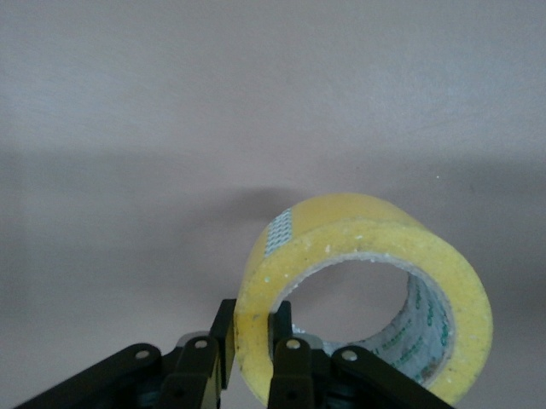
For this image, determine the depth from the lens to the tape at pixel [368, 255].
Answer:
That's 132 millimeters.
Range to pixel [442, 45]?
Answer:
It's about 248 millimeters away.
